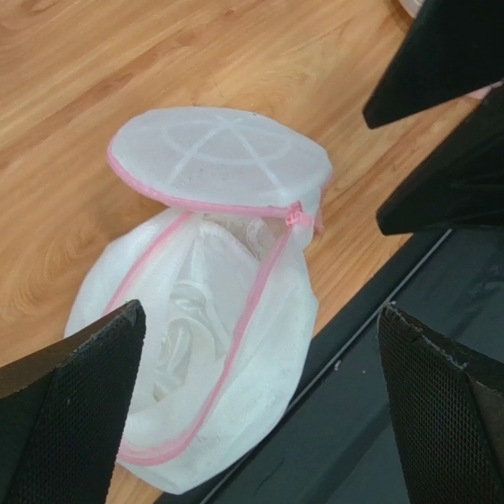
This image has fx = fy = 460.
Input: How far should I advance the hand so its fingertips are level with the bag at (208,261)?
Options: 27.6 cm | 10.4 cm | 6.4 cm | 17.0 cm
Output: 10.4 cm
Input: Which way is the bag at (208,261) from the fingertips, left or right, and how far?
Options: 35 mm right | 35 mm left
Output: 35 mm left
